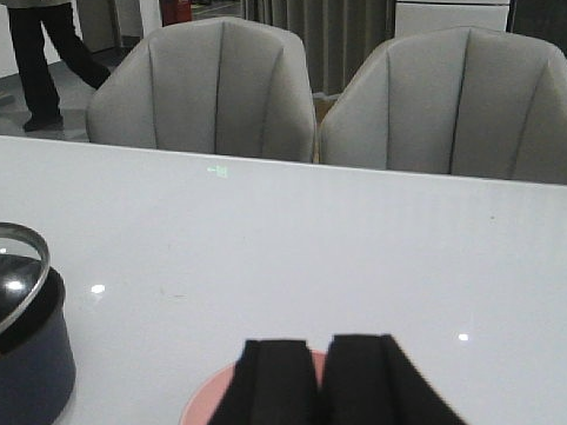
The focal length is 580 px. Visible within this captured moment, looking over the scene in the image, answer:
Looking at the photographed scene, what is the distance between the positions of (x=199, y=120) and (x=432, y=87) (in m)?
0.496

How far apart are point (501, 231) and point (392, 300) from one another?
211 mm

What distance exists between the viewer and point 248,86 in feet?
3.978

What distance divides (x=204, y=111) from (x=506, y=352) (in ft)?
3.006

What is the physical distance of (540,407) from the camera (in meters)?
0.439

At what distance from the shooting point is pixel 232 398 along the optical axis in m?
0.089

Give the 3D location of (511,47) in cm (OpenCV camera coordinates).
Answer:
(42.4, -30.6, 107.6)

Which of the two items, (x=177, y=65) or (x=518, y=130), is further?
(x=177, y=65)

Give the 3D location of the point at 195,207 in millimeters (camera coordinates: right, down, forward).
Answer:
(-118, -6, 785)

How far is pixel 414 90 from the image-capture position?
1.128 metres

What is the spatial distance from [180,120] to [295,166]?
445 millimetres

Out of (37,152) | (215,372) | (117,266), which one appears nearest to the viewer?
(215,372)

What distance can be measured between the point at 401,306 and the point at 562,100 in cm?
62.5

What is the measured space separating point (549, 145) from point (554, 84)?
110mm

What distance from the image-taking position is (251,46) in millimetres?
1214

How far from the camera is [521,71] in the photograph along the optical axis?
3.454 feet

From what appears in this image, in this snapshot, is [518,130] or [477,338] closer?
[477,338]

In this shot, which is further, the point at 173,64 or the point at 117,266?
the point at 173,64

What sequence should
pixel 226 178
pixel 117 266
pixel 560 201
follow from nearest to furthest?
pixel 117 266 < pixel 560 201 < pixel 226 178

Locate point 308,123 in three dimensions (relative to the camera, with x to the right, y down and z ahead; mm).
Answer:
(48, -170, 1104)

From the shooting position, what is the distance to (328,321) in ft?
1.788

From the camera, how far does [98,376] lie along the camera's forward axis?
0.486m

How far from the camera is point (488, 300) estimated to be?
1.869 ft
